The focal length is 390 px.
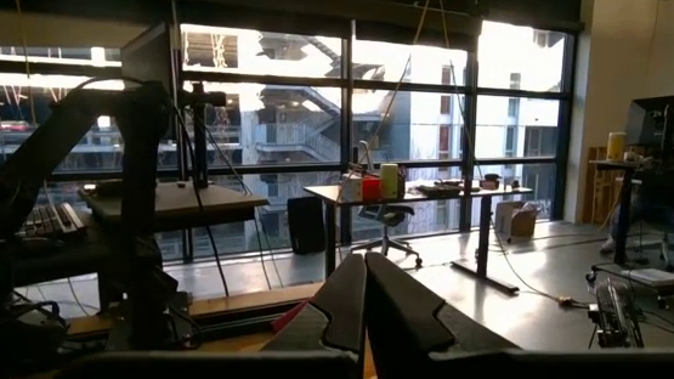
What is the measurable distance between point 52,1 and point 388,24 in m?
2.68

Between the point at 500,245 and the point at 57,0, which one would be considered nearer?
the point at 57,0

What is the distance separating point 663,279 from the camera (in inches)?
111.09

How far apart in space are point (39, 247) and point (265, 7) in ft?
9.34

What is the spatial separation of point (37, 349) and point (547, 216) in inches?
214.52

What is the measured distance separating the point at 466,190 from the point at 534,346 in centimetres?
108.5

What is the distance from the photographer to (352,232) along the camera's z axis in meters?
3.74

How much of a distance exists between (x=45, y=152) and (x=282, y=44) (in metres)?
3.21

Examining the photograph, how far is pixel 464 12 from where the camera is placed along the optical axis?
12.987ft

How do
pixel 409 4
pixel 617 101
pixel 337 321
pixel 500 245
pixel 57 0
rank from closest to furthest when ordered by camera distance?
pixel 337 321 < pixel 57 0 < pixel 409 4 < pixel 500 245 < pixel 617 101

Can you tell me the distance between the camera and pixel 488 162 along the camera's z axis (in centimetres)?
450.2

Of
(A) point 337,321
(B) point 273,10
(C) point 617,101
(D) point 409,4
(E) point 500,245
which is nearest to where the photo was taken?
(A) point 337,321

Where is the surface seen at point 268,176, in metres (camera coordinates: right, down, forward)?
(-0.619, -0.114, 3.586)

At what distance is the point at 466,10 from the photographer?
3964 mm

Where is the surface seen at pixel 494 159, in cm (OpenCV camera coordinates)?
(181.4, -33.9, 453.6)

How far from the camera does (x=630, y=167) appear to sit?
9.516 feet

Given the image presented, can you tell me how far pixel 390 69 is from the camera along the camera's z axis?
383.6cm

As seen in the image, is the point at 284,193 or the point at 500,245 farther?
the point at 500,245

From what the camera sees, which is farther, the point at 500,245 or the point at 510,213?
the point at 510,213

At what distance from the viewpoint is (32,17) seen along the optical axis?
271.1 centimetres

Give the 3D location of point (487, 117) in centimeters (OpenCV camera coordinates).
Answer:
(167.7, -80.2, 440.6)

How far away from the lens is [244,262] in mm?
3427

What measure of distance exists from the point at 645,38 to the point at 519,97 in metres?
1.52
